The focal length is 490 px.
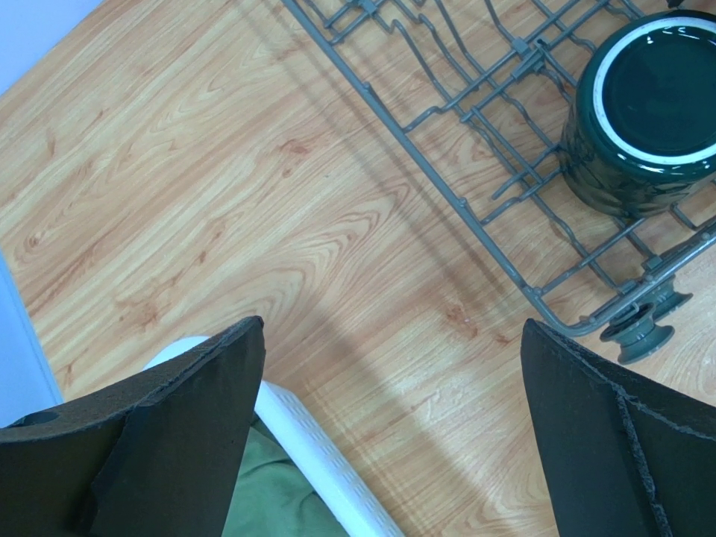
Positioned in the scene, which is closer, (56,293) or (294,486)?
(294,486)

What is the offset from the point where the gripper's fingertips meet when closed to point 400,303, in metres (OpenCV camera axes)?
(0.020, 0.005, 0.191)

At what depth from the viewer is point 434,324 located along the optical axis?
0.330 meters

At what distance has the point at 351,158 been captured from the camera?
363 mm

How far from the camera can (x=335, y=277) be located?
35.8cm

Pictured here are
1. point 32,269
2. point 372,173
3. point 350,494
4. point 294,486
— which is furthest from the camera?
point 32,269

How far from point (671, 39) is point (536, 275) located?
0.494 feet

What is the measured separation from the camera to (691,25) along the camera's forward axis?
20.8 centimetres

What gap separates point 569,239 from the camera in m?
0.305

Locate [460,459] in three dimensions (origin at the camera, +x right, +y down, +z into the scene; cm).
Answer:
(6.8, 12.7, 31.5)

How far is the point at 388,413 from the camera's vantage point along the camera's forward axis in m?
0.335

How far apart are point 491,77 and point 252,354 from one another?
0.914 feet

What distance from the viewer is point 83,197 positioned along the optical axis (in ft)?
1.461

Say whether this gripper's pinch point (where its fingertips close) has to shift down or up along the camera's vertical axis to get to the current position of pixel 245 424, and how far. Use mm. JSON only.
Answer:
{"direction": "down", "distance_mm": 22}

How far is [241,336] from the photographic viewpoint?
5.03 inches

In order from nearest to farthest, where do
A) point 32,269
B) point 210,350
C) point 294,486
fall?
point 210,350 → point 294,486 → point 32,269

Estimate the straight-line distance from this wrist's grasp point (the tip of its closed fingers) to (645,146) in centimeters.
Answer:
15.7

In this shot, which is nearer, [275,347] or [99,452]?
[99,452]

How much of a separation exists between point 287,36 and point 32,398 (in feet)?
1.345

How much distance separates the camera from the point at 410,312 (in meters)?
0.336

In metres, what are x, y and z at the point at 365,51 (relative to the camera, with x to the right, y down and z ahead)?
(0.006, -0.164, 0.367)

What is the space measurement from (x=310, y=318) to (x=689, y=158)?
0.255 metres

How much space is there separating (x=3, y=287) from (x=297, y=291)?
36.3cm

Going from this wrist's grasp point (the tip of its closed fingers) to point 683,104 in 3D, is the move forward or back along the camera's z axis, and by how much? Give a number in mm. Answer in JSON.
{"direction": "forward", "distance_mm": 61}

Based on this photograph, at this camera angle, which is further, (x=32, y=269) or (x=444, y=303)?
(x=32, y=269)

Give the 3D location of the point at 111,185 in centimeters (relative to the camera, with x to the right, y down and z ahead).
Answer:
(-21.3, -7.2, 43.6)
